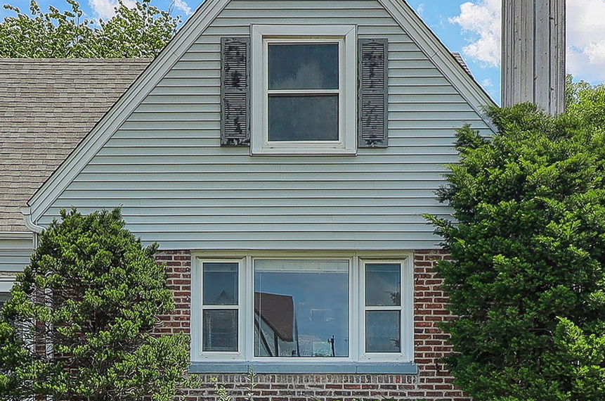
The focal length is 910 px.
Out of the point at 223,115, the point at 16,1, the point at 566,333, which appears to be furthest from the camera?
the point at 16,1

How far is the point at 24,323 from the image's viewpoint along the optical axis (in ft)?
33.6

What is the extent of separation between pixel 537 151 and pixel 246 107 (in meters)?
3.49

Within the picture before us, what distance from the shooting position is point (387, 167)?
11156 millimetres

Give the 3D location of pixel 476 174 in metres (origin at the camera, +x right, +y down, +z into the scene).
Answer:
(2.01, -0.30, 10.60)

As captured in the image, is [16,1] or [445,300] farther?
[16,1]

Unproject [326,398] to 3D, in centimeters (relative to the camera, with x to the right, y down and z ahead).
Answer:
(28, 237, 1079)

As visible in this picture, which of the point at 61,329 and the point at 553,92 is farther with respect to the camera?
the point at 553,92

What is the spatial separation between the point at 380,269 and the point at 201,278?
221 centimetres

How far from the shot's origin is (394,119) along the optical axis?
11225mm

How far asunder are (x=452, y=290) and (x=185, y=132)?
3.76m

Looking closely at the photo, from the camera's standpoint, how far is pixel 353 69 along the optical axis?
36.9 feet

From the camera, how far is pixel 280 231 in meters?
11.0

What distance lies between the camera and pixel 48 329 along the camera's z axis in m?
9.92

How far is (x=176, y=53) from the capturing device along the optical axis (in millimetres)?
11247

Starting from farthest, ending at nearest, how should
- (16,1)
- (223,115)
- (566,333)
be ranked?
(16,1) > (223,115) > (566,333)

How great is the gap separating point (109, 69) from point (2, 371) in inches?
302

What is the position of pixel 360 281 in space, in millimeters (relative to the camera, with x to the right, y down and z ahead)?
(705, 988, 11125)

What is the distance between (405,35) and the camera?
11325mm

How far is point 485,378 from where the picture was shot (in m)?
9.84

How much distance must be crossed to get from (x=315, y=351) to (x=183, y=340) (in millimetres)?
1660

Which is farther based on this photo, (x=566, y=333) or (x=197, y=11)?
(x=197, y=11)

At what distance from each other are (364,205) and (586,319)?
290cm
